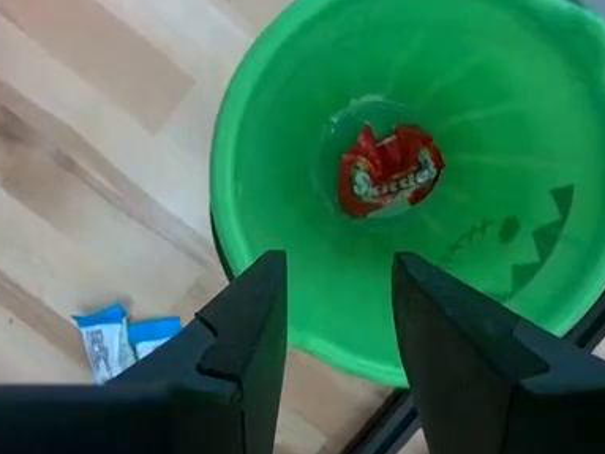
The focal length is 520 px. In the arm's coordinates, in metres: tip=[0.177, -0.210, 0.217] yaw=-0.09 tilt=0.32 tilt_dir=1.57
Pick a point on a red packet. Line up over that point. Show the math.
Red packet: pixel (392, 166)
Spot straight below the gripper: (331, 208)
Gap right in the picture ≈ 0.038 m
Gap up in the picture ≈ 0.027 m
Picture right, in the arm's axes = (cos(yaw), sin(yaw)) = (cos(-0.09), sin(-0.09)) = (0.996, -0.090)
Picture up, in the arm's axes = (-sin(yaw), cos(yaw)) = (0.090, 0.996)
Move = gap right × picture right + gap up × picture up = 0.038 × (0.996, -0.090) + 0.027 × (0.090, 0.996) = (0.040, 0.023) m
Goal = tip + move = (0.177, -0.210) + (0.040, 0.023) = (0.217, -0.187) m
Length of the move = √(0.040² + 0.023²) = 0.046 m
Lined up before moving (within 0.02 m)? 0.046 ≥ 0.02, so no
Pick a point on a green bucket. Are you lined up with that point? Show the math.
Green bucket: pixel (430, 43)
Spot straight below the gripper: (331, 208)
Gap right in the picture ≈ 0.047 m
Gap up in the picture ≈ 0.087 m
Picture right, in the arm's axes = (cos(yaw), sin(yaw)) = (cos(-0.09), sin(-0.09)) = (0.996, -0.090)
Picture up, in the arm's axes = (-sin(yaw), cos(yaw)) = (0.090, 0.996)
Move = gap right × picture right + gap up × picture up = 0.047 × (0.996, -0.090) + 0.087 × (0.090, 0.996) = (0.055, 0.082) m
Goal = tip + move = (0.177, -0.210) + (0.055, 0.082) = (0.232, -0.128) m
Length of the move = √(0.055² + 0.082²) = 0.099 m
Lined up (within 0.02 m)? 0.099 ≥ 0.02, so no
